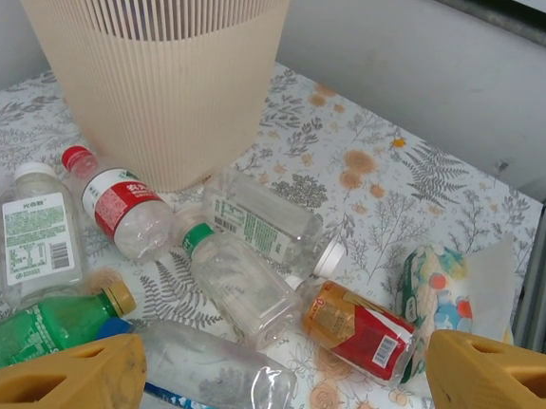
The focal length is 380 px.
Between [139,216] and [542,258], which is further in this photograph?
[542,258]

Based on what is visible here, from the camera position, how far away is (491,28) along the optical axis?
0.568 meters

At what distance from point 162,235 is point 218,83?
0.157m

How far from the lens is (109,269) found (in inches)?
14.98

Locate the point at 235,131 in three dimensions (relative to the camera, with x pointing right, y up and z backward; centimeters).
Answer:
(-4.5, 8.8, -45.1)

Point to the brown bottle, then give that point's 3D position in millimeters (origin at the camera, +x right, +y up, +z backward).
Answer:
(360, 331), at (74, -108, -315)

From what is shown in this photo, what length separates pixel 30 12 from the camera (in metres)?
0.338

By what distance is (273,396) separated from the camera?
28.3 cm

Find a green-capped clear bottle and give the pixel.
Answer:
[235,279]

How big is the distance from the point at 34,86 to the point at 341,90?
1.802ft

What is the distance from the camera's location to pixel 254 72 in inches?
15.82

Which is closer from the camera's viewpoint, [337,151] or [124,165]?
[124,165]

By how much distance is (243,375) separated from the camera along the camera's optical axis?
0.943ft

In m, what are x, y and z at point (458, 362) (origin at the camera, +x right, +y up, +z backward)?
(0.039, -0.033, -0.077)

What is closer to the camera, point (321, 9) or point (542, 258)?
point (542, 258)

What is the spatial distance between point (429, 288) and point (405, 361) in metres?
0.084

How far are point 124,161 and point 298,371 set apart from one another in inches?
11.32

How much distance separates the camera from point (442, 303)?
343 mm

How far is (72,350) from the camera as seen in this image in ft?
0.267
